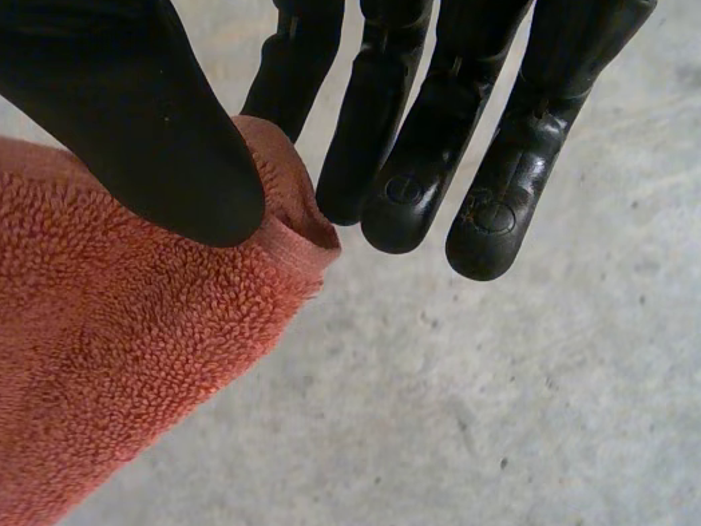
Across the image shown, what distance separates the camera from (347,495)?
622 millimetres

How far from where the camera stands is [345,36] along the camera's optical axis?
30.43 inches

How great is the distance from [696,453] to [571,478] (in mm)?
153

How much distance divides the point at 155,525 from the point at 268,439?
164 mm

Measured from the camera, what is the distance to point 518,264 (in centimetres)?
69.9

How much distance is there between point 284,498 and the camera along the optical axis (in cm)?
61.9

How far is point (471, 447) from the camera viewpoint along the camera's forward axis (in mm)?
640

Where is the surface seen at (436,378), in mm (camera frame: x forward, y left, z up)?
(659, -106, -142)

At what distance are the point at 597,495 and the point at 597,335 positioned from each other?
0.623 ft

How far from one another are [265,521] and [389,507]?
0.147 metres

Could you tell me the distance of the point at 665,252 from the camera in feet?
2.321

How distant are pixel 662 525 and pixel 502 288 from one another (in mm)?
325

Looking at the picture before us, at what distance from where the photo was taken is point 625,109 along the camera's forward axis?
29.84 inches

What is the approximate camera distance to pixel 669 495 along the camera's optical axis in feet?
2.081

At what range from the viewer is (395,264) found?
69.4cm

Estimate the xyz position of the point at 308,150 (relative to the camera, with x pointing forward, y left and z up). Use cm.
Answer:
(73.2, 5.9, 15.6)

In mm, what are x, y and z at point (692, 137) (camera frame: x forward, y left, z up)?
(750, -470, 173)

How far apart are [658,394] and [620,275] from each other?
0.500 ft
